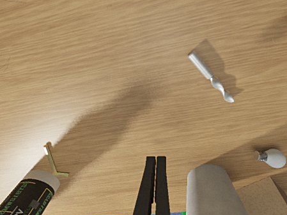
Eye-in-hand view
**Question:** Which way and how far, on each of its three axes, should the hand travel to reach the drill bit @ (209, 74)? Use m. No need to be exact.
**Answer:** right 0.05 m, up 0.06 m, forward 0.06 m

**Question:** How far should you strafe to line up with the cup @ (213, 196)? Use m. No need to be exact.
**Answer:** right 0.07 m

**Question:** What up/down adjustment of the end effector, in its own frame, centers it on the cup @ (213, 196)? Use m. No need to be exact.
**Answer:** down 0.08 m

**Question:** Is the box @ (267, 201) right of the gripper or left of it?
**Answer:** right

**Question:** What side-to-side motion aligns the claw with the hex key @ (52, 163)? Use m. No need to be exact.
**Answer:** left 0.16 m

